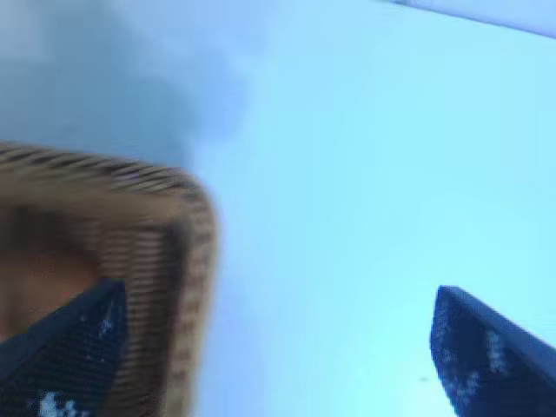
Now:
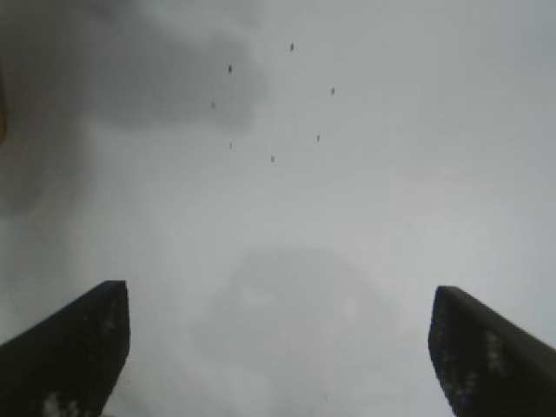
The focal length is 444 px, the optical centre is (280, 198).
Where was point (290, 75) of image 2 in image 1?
out of view
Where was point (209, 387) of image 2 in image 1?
out of view
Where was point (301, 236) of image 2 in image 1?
out of view
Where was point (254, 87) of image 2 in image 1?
out of view
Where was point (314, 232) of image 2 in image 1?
out of view
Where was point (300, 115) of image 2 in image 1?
out of view
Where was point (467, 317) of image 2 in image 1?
on the gripper
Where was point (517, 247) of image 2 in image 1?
out of view
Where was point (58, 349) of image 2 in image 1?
on the gripper
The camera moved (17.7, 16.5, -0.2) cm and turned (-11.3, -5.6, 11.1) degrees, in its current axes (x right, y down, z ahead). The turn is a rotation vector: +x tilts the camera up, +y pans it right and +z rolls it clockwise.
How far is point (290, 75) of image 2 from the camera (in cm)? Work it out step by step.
Same point in image 1: out of view, so can't triangulate
Estimated depth ≈ 30.4 cm
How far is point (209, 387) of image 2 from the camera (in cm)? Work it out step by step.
Same point in image 1: out of view, so can't triangulate
Estimated depth ≈ 35.6 cm
